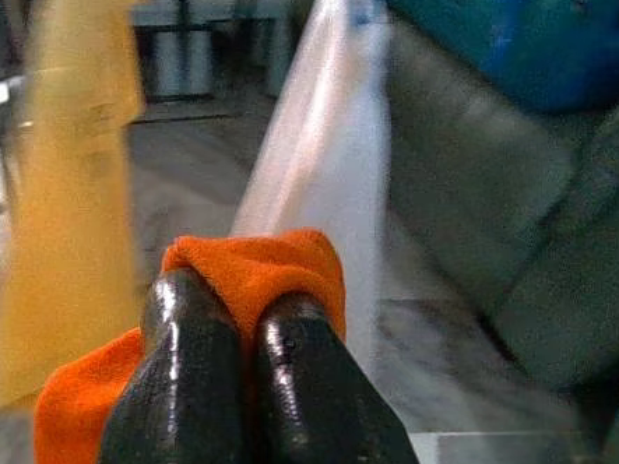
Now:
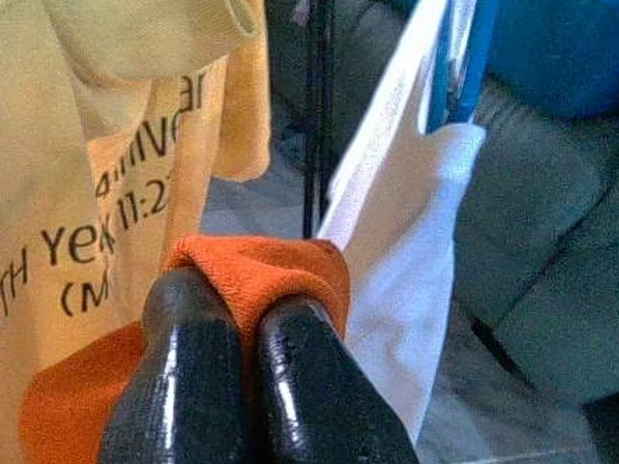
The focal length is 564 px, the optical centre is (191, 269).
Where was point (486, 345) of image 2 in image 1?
[487, 335]
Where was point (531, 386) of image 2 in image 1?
[526, 373]
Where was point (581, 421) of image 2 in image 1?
[573, 409]
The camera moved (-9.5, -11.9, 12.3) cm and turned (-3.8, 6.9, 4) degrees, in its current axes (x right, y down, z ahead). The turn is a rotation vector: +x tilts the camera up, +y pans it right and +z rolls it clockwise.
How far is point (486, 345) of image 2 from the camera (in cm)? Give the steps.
In image 1: (487, 335)
Lens distortion: small
Corrected for the turn = (487, 335) rotated by (3.8, -6.9, -4) degrees = (406, 278)
Parallax in x = 406 - 486 = -80 px
Pixels from centre = 406 - 191 = 215 px
Depth = (focal length * move right - pixels from centre * move ahead) / parallax = (564 * (-9.5) - 215 * 12.3) / (-80) = (-5358 - 2644.5) / (-80) = -8002.5 / (-80) = 100.0 cm
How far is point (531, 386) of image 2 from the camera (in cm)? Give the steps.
In image 1: (526, 373)
Lens distortion: small
Corrected for the turn = (526, 373) rotated by (3.8, -6.9, -4) degrees = (442, 310)
Parallax in x = 442 - 531 = -89 px
Pixels from centre = 442 - 191 = 251 px
Depth = (focal length * move right - pixels from centre * move ahead) / parallax = (564 * (-9.5) - 251 * 12.3) / (-89) = (-5358 - 3087.3) / (-89) = -8445.3 / (-89) = 94.9 cm
